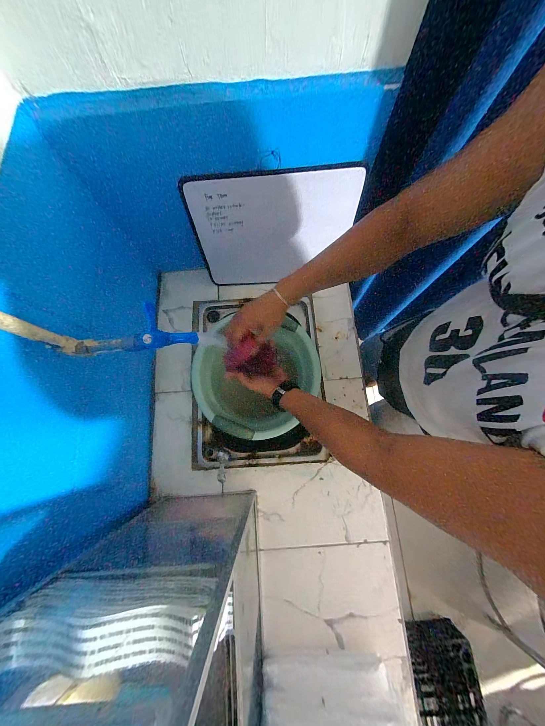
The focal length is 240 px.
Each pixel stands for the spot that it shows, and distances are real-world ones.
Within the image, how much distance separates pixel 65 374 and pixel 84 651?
15.48 inches

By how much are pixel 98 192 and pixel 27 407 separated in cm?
43.0

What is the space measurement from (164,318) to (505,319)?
2.449 feet

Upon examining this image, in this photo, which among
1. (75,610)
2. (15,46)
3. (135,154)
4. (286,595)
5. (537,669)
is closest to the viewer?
(75,610)

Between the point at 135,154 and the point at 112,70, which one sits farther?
the point at 135,154

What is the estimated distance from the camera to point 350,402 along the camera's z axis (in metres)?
0.634

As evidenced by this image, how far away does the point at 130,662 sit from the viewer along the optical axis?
0.220m

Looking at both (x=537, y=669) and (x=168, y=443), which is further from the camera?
(x=537, y=669)

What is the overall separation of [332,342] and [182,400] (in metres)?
0.455

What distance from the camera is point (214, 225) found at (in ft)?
1.850

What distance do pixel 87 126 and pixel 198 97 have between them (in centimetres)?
20.1

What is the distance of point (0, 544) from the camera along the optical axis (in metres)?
0.288

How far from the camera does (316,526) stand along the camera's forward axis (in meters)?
0.568

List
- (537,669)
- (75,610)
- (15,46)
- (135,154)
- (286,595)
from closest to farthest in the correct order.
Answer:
(75,610) < (15,46) < (135,154) < (286,595) < (537,669)

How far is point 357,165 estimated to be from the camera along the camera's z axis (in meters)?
0.472

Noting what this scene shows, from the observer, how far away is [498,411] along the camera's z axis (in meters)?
0.236

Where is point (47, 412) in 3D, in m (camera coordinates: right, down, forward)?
(-0.380, 0.084, 0.398)

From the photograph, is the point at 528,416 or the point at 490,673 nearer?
the point at 528,416

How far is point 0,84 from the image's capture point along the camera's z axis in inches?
13.50

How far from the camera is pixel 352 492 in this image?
23.06 inches

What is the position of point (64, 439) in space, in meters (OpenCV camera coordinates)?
(-0.360, 0.133, 0.409)

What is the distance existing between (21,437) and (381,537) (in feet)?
2.405

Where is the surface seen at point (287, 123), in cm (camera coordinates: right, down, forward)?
(2.5, -40.6, 39.9)
